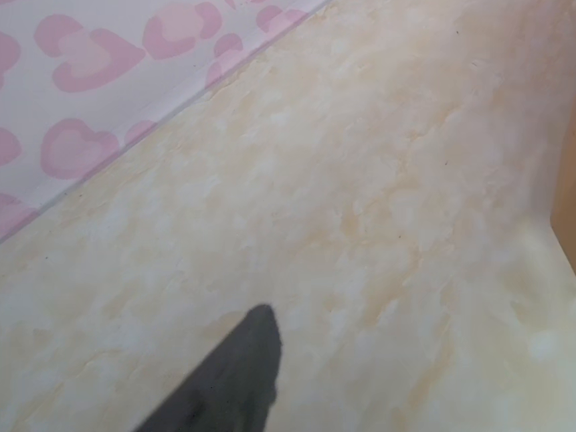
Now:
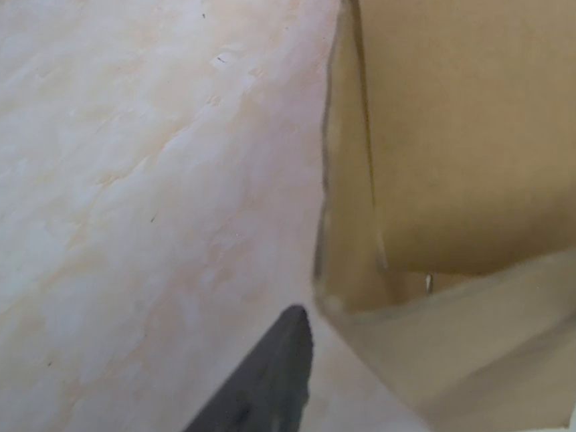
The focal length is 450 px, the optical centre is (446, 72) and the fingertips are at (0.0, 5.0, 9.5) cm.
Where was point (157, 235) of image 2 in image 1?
[450, 173]
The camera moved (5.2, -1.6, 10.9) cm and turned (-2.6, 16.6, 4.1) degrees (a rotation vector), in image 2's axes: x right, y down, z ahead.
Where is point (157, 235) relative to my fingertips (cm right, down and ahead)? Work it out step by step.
Same point in image 1: (450, 173)
Lens distortion: small
With the camera's turn undone = (450, 173) rotated by (2.6, -16.6, -4.1) degrees = (324, 159)
Shift in x = 324 - 157 = 167 px
Pixels from centre = 324 - 446 = -122 px
Depth = (focal length * move right - pixels from centre * move ahead) / shift = (450 * 5.2 - (-122) * 10.9) / 167 = (2340 - (-1329.8)) / 167 = 3669.8 / 167 = 22.0 cm
Right of the camera ~ -14.1 cm
Down from the camera ~ 7.4 cm
From the fingertips = (right, down, depth) - fingertips = (-14.1, 7.4, 22.0) - (0.0, 5.0, 9.5) = (-14.1, 2.4, 12.5) cm
Between the fingers? no
